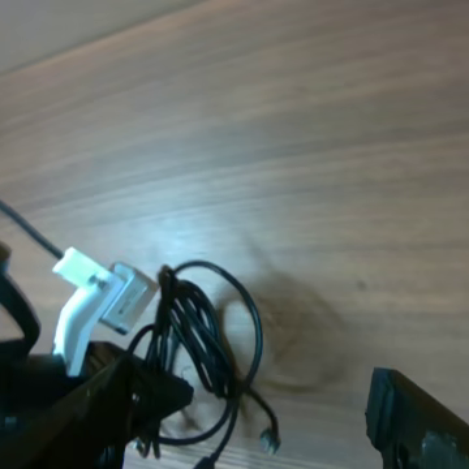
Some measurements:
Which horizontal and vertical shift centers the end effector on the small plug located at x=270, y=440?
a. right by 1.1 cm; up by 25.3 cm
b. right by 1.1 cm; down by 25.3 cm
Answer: b
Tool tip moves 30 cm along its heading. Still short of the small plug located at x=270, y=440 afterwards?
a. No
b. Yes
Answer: a
